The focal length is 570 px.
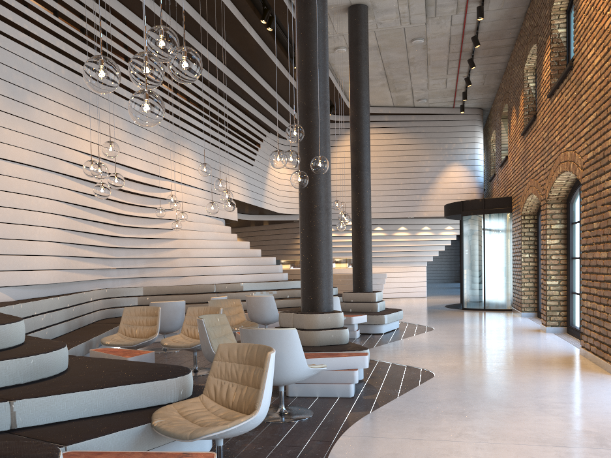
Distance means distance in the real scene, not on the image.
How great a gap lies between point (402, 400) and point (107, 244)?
612cm

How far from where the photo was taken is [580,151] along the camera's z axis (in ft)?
25.2

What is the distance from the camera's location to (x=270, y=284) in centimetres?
1202

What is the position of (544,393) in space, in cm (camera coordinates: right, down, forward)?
(223, 153, 528)

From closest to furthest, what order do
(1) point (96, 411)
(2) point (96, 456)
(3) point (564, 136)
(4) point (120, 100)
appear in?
1. (2) point (96, 456)
2. (1) point (96, 411)
3. (3) point (564, 136)
4. (4) point (120, 100)

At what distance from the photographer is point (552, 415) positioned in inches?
177

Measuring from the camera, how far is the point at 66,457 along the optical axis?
2597 millimetres

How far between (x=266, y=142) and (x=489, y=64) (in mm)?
6311

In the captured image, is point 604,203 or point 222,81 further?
point 222,81

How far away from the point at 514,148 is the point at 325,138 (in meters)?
8.50

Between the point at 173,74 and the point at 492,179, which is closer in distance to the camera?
the point at 173,74

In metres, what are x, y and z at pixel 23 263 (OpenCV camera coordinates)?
(-3.33, 0.40, 6.70)

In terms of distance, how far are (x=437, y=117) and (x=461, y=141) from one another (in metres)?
1.11

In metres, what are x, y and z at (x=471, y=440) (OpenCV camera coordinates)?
(1.16, 1.47, 3.91)

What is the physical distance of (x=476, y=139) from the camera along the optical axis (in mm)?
19043

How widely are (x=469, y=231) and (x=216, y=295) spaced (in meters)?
6.93

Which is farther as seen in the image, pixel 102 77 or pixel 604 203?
pixel 604 203

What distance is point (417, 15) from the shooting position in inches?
460

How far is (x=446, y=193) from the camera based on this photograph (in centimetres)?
1891

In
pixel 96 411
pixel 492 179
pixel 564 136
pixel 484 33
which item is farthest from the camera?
pixel 492 179

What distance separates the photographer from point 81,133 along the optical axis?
804 cm

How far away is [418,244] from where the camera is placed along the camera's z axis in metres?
20.1

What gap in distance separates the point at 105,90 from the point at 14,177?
15.3ft
